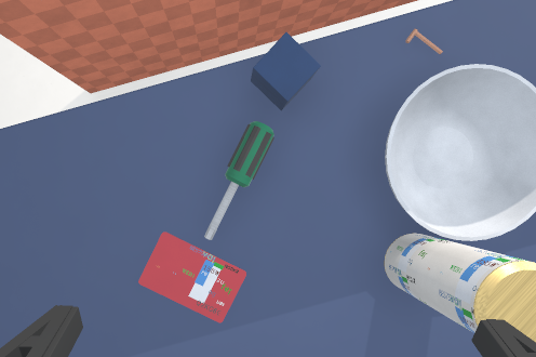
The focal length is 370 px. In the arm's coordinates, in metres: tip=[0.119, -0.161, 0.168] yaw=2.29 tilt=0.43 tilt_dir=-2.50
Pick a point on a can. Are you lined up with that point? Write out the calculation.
Can: pixel (478, 285)
Where the gripper would land: (244, 227)
Offset right in the image ≈ 0.131 m
Offset up in the image ≈ -0.016 m
Image right, in the arm's axes = (cos(yaw), sin(yaw)) = (cos(2.29), sin(2.29)) = (-0.659, 0.752)
Image up, in the arm's axes = (-sin(yaw), cos(yaw)) = (-0.752, -0.659)
Move = offset right × image right + offset up × image up = 0.131 × (-0.659, 0.752) + (-0.016) × (-0.752, -0.659) = (-0.074, 0.109) m
New position = tip + move = (0.119, -0.161) + (-0.074, 0.109) = (0.045, -0.052) m
Length of the move = √((-0.074)² + 0.109²) = 0.132 m
Lined up (within 0.02 m)? 0.132 ≥ 0.02, so no
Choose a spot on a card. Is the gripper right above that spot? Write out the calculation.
Card: pixel (192, 277)
Where the gripper would land: (244, 227)
Offset right in the image ≈ -0.046 m
Offset up in the image ≈ -0.046 m
Image right, in the arm's axes = (cos(yaw), sin(yaw)) = (cos(2.29), sin(2.29)) = (-0.659, 0.752)
Image up, in the arm's axes = (-sin(yaw), cos(yaw)) = (-0.752, -0.659)
Move = offset right × image right + offset up × image up = -0.046 × (-0.659, 0.752) + (-0.046) × (-0.752, -0.659) = (0.065, -0.004) m
New position = tip + move = (0.119, -0.161) + (0.065, -0.004) = (0.184, -0.165) m
Length of the move = √(0.065² + (-0.004)²) = 0.065 m
Lined up (within 0.02 m)? 0.065 ≥ 0.02, so no
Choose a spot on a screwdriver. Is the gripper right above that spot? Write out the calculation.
Screwdriver: pixel (243, 167)
Where the gripper would land: (244, 227)
Offset right in the image ≈ -0.003 m
Offset up in the image ≈ 0.053 m
Image right, in the arm's axes = (cos(yaw), sin(yaw)) = (cos(2.29), sin(2.29)) = (-0.659, 0.752)
Image up, in the arm's axes = (-sin(yaw), cos(yaw)) = (-0.752, -0.659)
Move = offset right × image right + offset up × image up = -0.003 × (-0.659, 0.752) + 0.053 × (-0.752, -0.659) = (-0.038, -0.037) m
New position = tip + move = (0.119, -0.161) + (-0.038, -0.037) = (0.081, -0.198) m
Length of the move = √((-0.038)² + (-0.037)²) = 0.053 m
Lined up (within 0.02 m)? 0.053 ≥ 0.02, so no
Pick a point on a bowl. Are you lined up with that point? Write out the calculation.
Bowl: pixel (472, 153)
Where the gripper would land: (244, 227)
Offset right in the image ≈ 0.202 m
Offset up in the image ≈ 0.072 m
Image right, in the arm's axes = (cos(yaw), sin(yaw)) = (cos(2.29), sin(2.29)) = (-0.659, 0.752)
Image up, in the arm's axes = (-sin(yaw), cos(yaw)) = (-0.752, -0.659)
Move = offset right × image right + offset up × image up = 0.202 × (-0.659, 0.752) + 0.072 × (-0.752, -0.659) = (-0.187, 0.104) m
New position = tip + move = (0.119, -0.161) + (-0.187, 0.104) = (-0.068, -0.057) m
Length of the move = √((-0.187)² + 0.104²) = 0.214 m
Lined up (within 0.02 m)? 0.214 ≥ 0.02, so no
